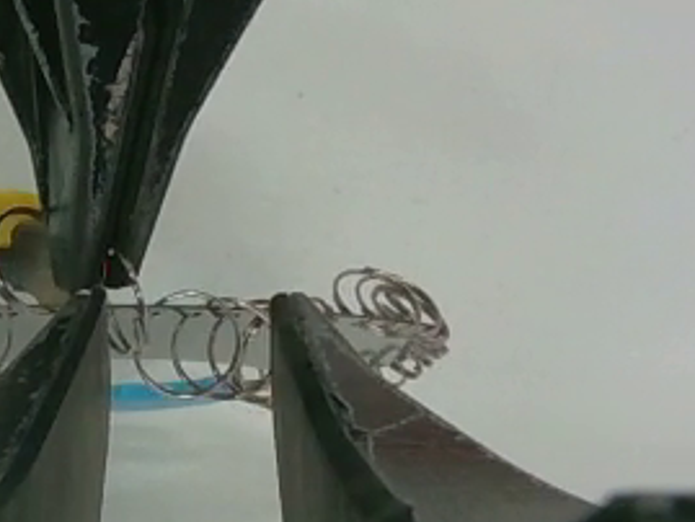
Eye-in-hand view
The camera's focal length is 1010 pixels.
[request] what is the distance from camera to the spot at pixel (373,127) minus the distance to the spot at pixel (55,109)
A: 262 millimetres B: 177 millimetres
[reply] A
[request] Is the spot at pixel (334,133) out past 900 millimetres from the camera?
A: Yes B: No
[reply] B
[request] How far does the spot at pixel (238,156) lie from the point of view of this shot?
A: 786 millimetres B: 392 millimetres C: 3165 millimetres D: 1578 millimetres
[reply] B
